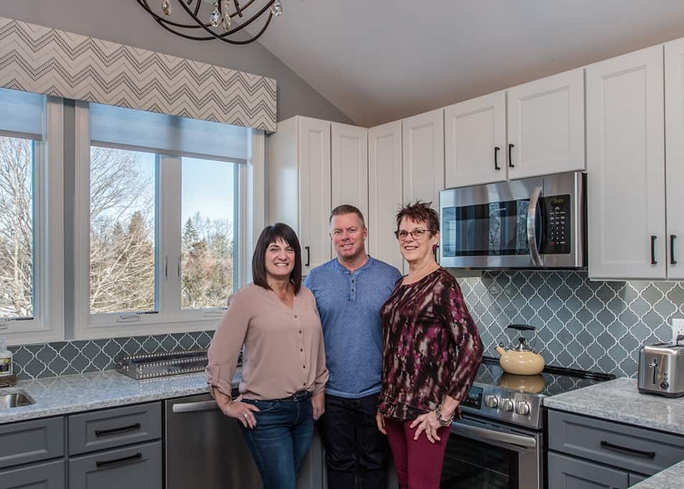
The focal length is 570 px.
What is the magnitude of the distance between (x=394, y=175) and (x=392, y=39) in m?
0.71

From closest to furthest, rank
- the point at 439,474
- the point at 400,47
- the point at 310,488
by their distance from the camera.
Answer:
the point at 439,474 → the point at 310,488 → the point at 400,47

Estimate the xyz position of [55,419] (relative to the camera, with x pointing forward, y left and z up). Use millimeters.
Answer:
(2104, 1049, -641)

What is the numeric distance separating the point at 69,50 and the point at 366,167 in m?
1.64

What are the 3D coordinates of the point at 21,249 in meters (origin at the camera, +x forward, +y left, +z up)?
(2.72, 1.52, -0.03)

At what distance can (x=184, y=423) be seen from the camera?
2.40m

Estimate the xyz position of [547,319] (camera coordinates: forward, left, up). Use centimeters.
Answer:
(287, -103, -37)

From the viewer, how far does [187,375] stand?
8.81ft

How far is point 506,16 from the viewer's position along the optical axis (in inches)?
101

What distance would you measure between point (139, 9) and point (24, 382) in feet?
6.22

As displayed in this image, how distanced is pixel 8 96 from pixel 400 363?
213 centimetres

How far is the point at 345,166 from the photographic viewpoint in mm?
3281

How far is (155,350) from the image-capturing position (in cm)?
300

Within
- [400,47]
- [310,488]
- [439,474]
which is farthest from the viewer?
[400,47]

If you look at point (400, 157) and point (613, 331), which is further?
point (400, 157)

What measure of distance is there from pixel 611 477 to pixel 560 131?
1.36 metres

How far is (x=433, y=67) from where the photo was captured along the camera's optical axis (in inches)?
120

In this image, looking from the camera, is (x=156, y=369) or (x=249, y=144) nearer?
(x=156, y=369)

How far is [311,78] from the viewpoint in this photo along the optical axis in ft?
11.6

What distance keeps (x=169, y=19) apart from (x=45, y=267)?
1.38 metres

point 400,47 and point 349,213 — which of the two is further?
point 400,47

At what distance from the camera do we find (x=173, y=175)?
3.18 m

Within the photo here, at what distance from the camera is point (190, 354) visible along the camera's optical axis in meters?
3.01
